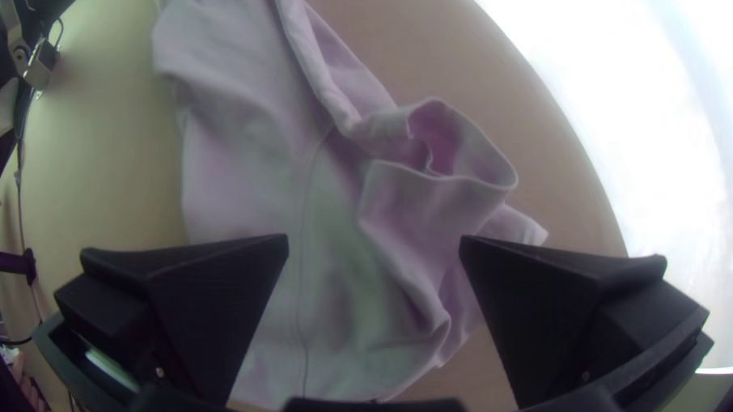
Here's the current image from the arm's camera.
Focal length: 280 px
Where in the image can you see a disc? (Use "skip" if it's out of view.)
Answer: skip
